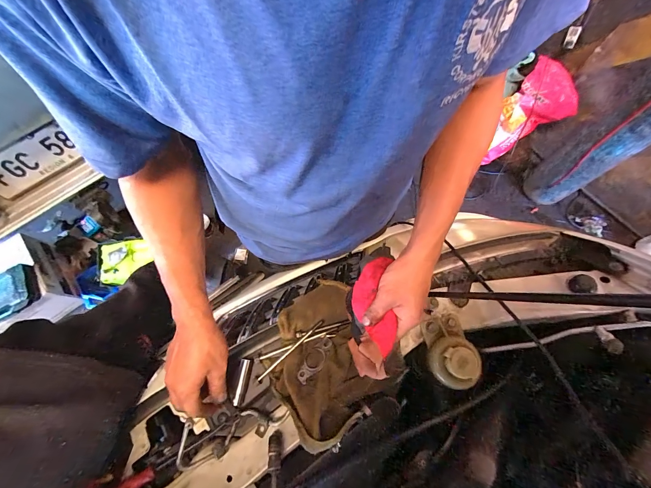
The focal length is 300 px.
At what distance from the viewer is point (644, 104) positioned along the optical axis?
102.1cm

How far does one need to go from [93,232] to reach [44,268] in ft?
0.850

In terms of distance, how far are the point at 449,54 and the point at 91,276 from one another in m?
1.801

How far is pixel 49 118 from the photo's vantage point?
3.050 ft

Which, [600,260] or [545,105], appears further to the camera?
[545,105]

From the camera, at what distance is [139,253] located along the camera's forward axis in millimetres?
1343

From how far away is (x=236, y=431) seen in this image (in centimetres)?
42.5

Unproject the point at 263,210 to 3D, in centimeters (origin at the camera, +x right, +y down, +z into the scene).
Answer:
(-7.0, -3.8, 33.6)

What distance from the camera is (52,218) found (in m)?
1.572

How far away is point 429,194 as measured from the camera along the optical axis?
0.389m

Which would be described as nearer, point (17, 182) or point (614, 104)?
point (17, 182)

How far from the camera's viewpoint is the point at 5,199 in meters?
0.985

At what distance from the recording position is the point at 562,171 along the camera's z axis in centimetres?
145.4

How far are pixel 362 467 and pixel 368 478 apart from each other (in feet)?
0.045

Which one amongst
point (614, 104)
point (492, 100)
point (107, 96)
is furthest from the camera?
point (614, 104)

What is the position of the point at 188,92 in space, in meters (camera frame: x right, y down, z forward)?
(-0.089, -0.099, 0.192)

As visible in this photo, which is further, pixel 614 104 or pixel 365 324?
pixel 614 104

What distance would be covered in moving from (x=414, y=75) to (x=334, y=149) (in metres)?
0.080

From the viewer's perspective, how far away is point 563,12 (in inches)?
11.12

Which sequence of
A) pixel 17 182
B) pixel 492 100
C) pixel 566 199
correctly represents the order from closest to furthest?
pixel 492 100, pixel 17 182, pixel 566 199

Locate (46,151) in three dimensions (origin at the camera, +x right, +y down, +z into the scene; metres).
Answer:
(-0.947, -0.313, 0.987)

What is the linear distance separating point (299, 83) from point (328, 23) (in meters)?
0.036

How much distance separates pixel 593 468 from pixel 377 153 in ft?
1.506
